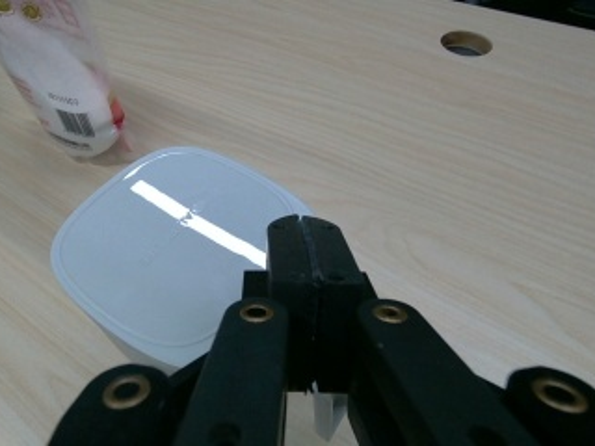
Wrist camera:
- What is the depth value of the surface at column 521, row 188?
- around 306 millimetres
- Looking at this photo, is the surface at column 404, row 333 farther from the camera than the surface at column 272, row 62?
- no
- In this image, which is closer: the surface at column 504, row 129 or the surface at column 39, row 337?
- the surface at column 39, row 337
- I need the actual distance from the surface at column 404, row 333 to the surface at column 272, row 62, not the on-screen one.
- around 378 millimetres
